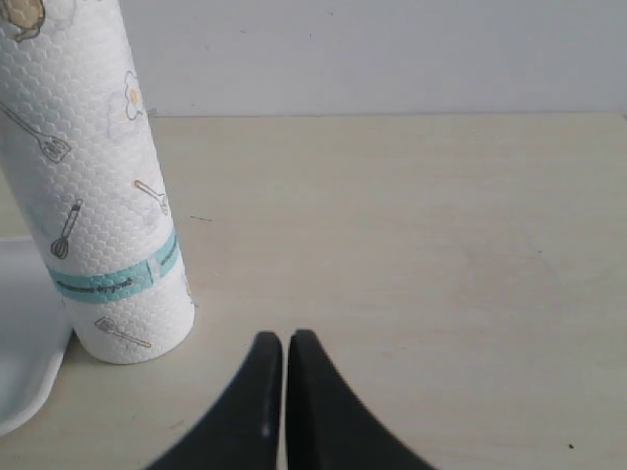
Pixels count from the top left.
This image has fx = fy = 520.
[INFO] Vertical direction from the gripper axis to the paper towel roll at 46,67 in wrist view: up
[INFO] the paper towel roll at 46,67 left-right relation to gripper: left
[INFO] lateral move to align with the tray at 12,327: 0.196 m left
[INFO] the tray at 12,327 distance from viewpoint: 0.375 m
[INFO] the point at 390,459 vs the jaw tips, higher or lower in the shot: lower
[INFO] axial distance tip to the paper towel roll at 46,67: 0.140 m
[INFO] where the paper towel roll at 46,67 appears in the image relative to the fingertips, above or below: above
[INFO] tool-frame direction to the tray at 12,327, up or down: down
